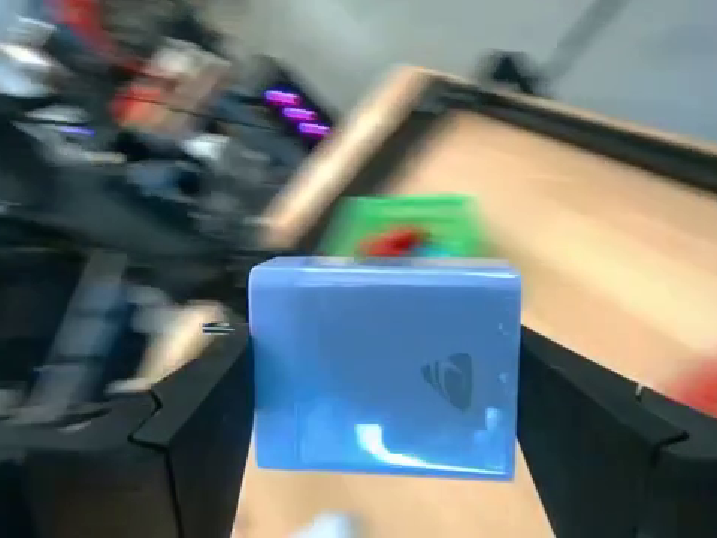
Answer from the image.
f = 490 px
**Question:** camera to the pale blue-lavender block seen at (384, 366) distance pls
**Answer:** approximately 0.102 m

**Question:** What distance is point (317, 57) from the camera at?
**Answer:** approximately 3.392 m

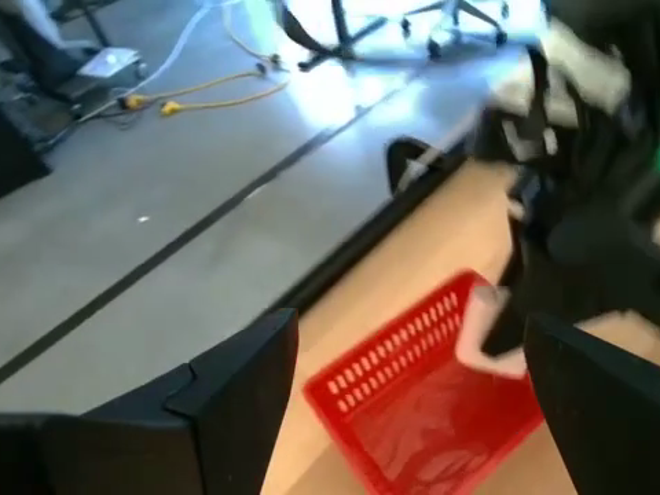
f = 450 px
**Question:** camera to the red basket seen at (420, 399) distance pls
**Answer:** approximately 0.324 m

**Question:** What distance is point (365, 32) from the camera at?
**Answer:** approximately 2.932 m

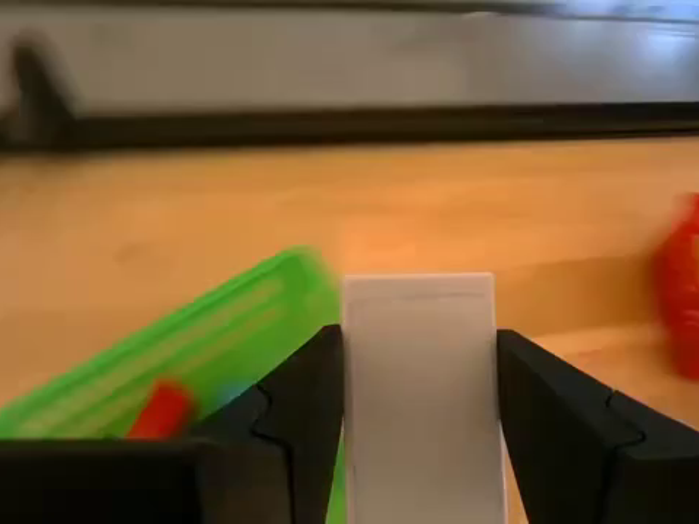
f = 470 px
**Question:** camera to the green basket seen at (195, 357) distance pls
**Answer:** approximately 0.230 m

**Question:** What distance is the white block seen at (420, 335) from the camera at?
**Answer:** approximately 0.099 m

